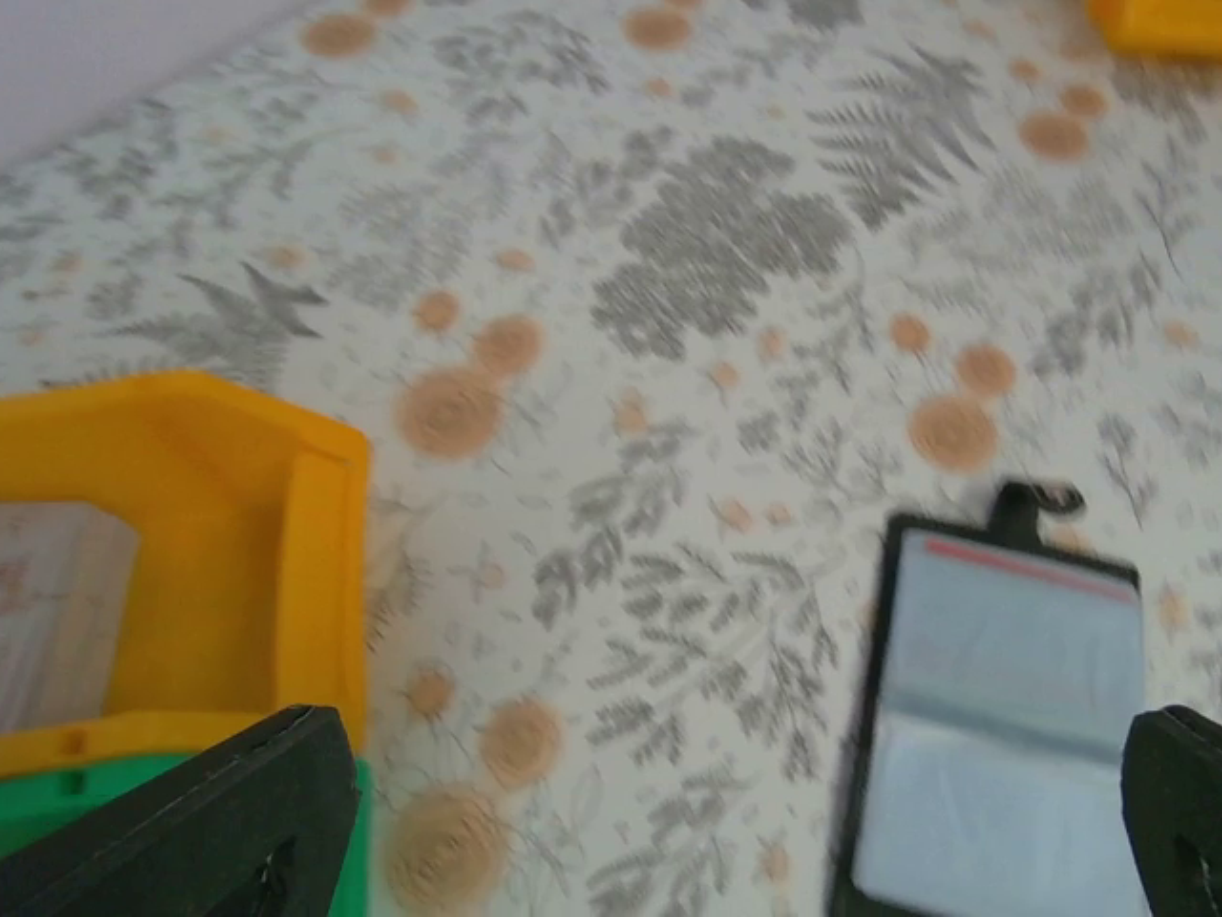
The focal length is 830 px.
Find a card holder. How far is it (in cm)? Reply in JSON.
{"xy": [982, 831], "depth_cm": 28.4}
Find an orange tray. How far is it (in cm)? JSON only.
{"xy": [230, 472], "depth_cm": 30.3}
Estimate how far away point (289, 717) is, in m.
0.086
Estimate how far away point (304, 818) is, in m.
0.086
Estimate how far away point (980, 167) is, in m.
0.449
